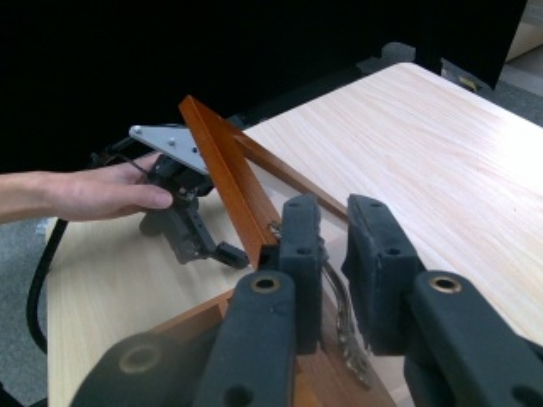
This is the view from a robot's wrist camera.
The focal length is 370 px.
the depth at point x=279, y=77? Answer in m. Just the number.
1.251
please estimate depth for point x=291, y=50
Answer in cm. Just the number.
121.8
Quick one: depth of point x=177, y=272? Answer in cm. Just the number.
40.4
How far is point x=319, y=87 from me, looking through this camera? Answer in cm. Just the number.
136.0
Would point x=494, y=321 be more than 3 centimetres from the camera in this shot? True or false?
True.
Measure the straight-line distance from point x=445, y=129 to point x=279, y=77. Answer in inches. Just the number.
34.4
